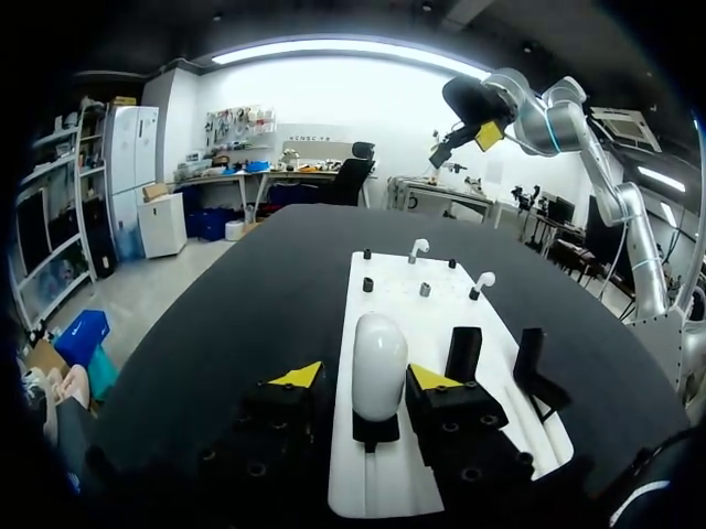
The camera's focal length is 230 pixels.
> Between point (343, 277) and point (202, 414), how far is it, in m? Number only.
0.210
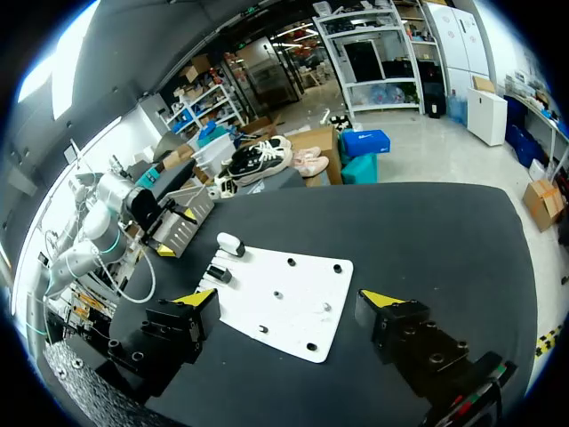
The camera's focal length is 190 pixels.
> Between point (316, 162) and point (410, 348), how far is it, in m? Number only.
0.918
